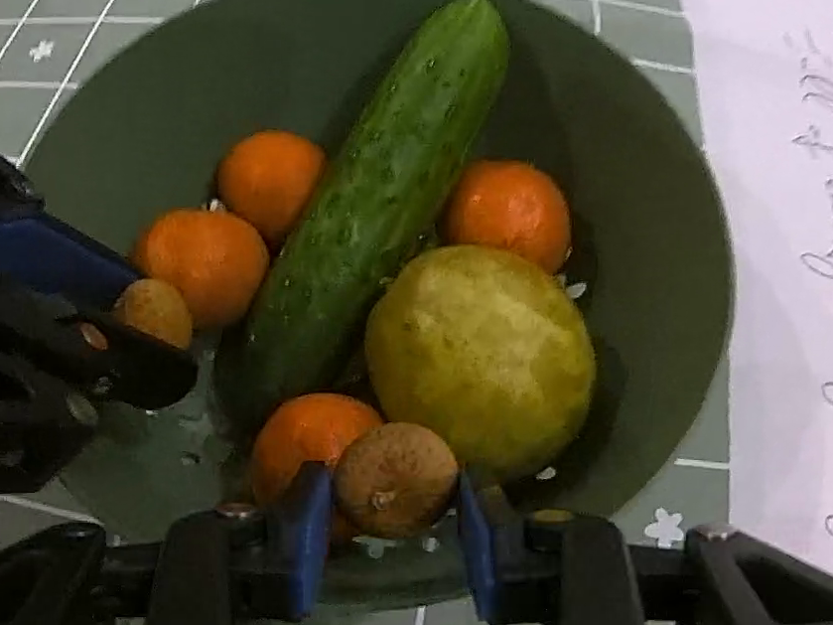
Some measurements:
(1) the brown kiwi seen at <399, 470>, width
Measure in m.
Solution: About 0.023 meters.
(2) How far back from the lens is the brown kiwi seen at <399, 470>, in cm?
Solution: About 13.8 centimeters.
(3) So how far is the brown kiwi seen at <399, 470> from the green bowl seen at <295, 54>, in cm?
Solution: About 16.3 centimeters.
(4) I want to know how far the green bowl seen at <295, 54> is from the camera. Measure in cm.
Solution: About 24.5 centimeters.
